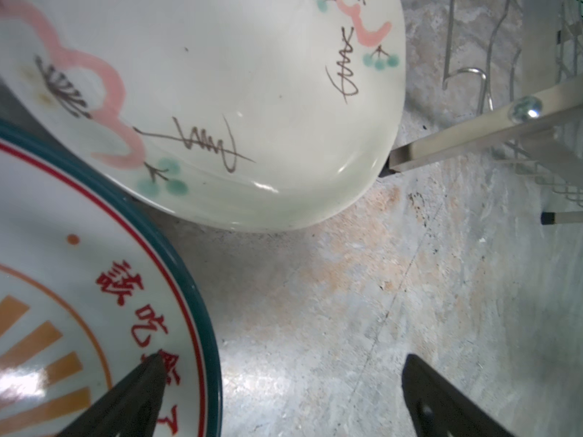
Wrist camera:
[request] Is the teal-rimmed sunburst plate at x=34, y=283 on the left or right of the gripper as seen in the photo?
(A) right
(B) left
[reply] (B) left
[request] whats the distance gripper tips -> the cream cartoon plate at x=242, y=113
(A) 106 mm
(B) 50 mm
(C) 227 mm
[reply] (A) 106 mm
